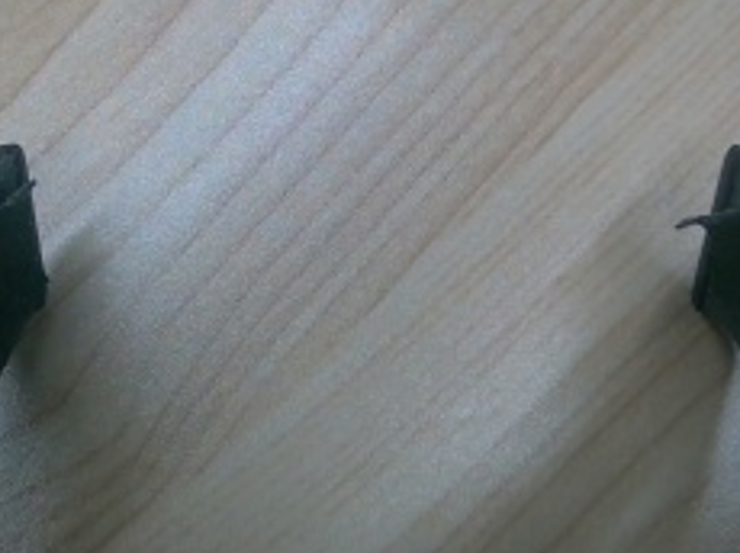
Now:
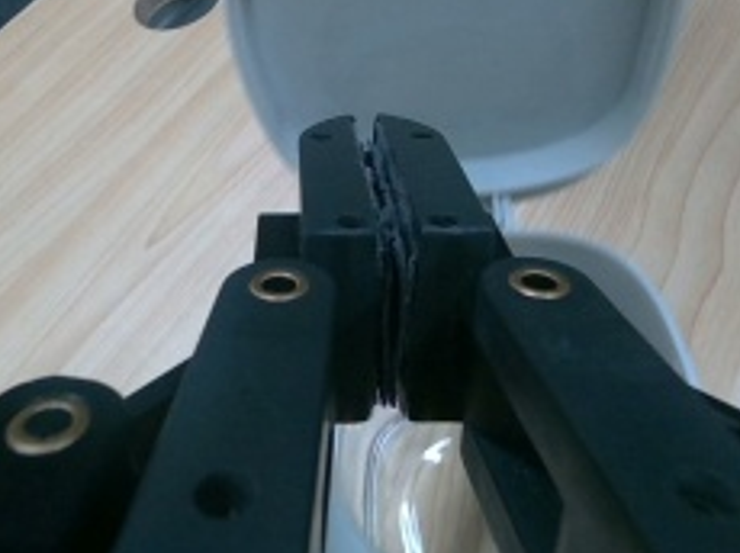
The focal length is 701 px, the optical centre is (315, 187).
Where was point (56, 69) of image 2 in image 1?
out of view
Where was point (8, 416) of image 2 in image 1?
on the gripper
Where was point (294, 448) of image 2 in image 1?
on the gripper
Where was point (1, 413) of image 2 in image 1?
on the gripper
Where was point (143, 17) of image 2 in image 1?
out of view
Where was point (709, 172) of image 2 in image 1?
out of view
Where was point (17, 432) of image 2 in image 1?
on the gripper
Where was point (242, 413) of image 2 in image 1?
on the gripper
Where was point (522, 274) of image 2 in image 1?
on the gripper
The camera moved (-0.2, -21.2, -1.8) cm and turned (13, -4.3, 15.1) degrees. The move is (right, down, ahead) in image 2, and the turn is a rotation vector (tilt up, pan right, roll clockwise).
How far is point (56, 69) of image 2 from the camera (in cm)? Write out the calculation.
Match in image 1: out of view, so can't triangulate
Depth by eye: about 36.9 cm
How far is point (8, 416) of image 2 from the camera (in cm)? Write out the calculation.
Match in image 1: it moves with the camera, so can't triangulate
Depth by eye: about 6.0 cm
